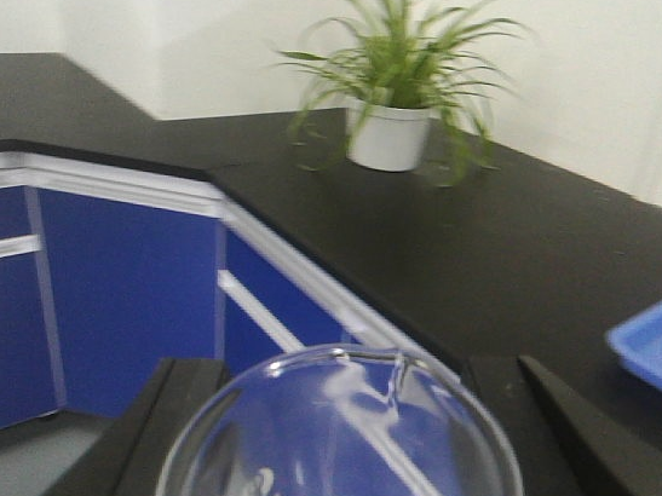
> Depth reading at the spot at x=76, y=375?
about 137 cm
> please estimate depth for the spot at x=505, y=271
about 83 cm
> Is the camera more than 160 cm away from the spot at x=467, y=237? Answer yes or no.
no
> From where this photo was taken, how far away is the spot at x=558, y=404?
about 10 cm
> How far does the spot at x=491, y=138 lie from the point of view of this shot?
about 145 cm
> depth of the spot at x=337, y=327
about 87 cm
> For this image, determine the depth of the spot at x=166, y=380.
about 11 cm
